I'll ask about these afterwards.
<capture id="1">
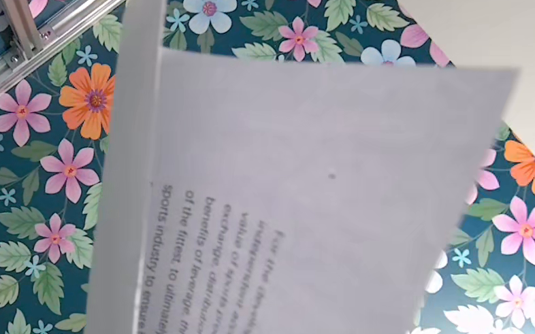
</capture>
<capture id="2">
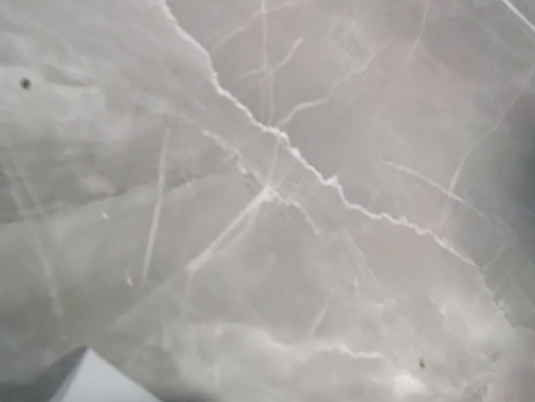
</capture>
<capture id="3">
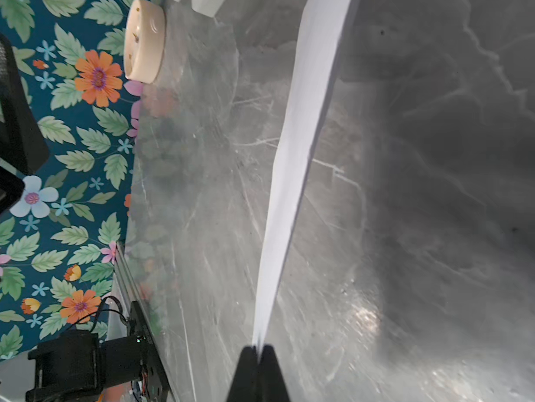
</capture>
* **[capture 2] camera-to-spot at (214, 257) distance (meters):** 0.11
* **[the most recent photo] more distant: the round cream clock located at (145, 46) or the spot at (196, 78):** round cream clock located at (145, 46)
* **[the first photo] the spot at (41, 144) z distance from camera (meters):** 0.67
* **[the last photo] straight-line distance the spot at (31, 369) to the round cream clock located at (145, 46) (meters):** 0.47
